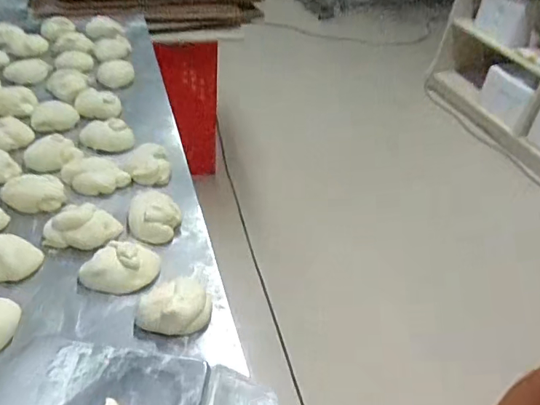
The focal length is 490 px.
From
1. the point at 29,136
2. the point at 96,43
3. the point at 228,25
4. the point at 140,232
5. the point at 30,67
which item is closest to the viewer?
the point at 140,232

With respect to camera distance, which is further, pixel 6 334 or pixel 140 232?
pixel 140 232

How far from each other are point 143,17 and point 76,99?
2.593 feet

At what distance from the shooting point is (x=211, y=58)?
2155 mm

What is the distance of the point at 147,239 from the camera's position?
34.75 inches

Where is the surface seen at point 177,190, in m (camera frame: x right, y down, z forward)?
(-0.192, -0.024, 1.013)

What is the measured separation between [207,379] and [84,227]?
43.3 cm

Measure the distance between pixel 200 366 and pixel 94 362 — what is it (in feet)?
0.401

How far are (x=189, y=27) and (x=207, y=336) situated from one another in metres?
1.669

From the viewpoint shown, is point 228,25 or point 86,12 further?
point 228,25

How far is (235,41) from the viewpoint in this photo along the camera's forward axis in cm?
213.7

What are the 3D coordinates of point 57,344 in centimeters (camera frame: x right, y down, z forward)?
(-25.6, 17.1, 57.2)

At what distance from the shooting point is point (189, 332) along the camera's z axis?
708 mm

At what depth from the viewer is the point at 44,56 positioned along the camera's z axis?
1582 mm

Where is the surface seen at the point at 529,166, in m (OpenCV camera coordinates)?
(1.323, -0.180, 2.622)

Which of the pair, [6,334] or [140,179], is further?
[140,179]

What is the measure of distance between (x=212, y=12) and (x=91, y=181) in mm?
1326

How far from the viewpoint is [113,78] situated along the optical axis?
1.434 meters

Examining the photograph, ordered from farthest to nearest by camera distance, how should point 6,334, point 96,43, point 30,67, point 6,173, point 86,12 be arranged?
point 86,12 > point 96,43 > point 30,67 > point 6,173 > point 6,334

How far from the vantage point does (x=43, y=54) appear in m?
1.570

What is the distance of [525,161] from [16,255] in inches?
97.85

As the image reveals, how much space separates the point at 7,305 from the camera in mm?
717

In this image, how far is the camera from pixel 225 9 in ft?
6.803
